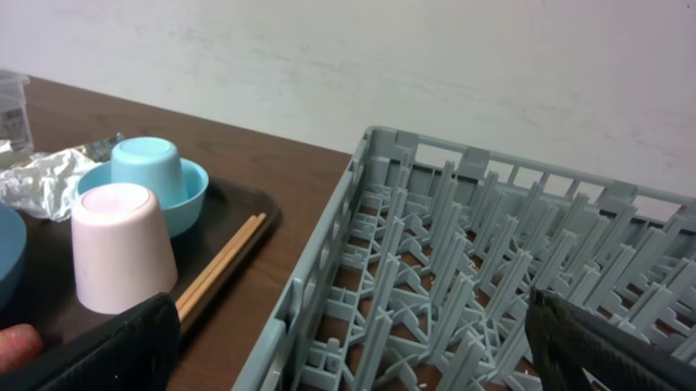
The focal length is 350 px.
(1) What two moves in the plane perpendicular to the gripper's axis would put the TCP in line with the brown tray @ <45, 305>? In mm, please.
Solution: left by 232 and down by 119
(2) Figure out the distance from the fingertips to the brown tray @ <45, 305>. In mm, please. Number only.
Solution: 294
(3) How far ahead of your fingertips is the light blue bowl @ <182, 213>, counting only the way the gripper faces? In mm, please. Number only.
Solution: 227
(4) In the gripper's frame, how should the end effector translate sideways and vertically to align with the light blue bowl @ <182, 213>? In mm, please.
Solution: left by 158 and down by 86
